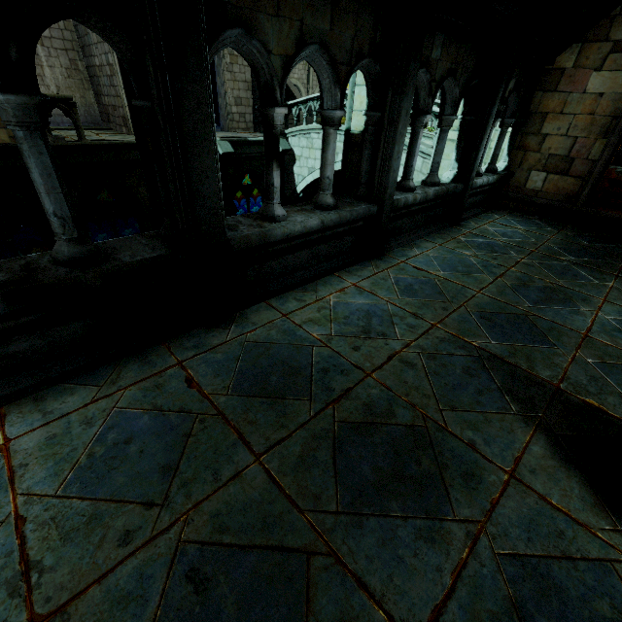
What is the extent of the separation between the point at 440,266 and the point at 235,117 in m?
15.4

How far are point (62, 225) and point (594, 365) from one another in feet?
18.0

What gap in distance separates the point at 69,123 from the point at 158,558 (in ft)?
60.2

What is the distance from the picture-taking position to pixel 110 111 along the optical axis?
13328mm

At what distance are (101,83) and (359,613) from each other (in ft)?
59.6

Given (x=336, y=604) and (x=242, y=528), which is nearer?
(x=336, y=604)

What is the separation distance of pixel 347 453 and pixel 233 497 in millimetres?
891

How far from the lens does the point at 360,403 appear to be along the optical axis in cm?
287

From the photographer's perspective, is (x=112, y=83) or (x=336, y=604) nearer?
(x=336, y=604)

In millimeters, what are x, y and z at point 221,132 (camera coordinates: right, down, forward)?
(-4523, -8973, 15648)

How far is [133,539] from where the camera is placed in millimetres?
1904

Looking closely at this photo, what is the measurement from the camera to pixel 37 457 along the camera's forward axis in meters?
2.29

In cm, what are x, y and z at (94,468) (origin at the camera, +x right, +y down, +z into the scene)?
(-156, 114, 225)

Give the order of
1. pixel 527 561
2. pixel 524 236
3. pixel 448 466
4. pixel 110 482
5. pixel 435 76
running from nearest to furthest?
pixel 527 561, pixel 110 482, pixel 448 466, pixel 435 76, pixel 524 236

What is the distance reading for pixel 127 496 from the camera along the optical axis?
6.91 ft

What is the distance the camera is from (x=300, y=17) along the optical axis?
3.16 meters

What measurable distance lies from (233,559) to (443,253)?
19.0 feet

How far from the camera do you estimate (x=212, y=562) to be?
1.83 m

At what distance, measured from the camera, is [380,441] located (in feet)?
8.38

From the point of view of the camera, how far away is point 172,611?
64.9 inches

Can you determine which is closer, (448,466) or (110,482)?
(110,482)

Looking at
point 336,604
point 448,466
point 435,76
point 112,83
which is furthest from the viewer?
point 112,83

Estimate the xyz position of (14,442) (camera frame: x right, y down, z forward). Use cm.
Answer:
(-227, 101, 238)
